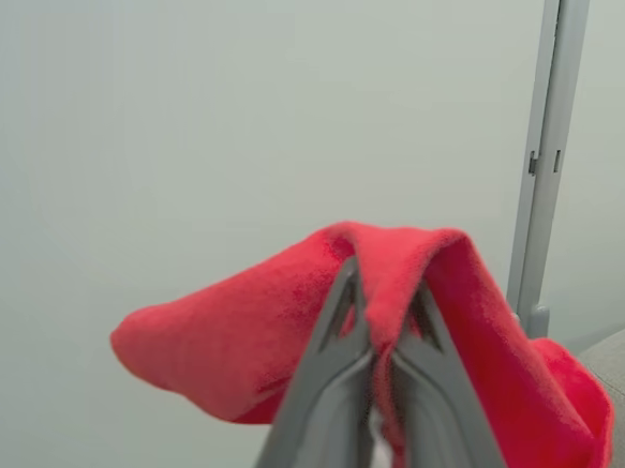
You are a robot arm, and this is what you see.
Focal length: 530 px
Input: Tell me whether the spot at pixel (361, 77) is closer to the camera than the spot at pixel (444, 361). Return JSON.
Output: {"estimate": false}
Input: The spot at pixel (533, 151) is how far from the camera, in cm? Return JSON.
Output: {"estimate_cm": 72.4}
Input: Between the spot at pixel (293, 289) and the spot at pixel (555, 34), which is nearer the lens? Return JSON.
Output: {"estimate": "spot at pixel (293, 289)"}
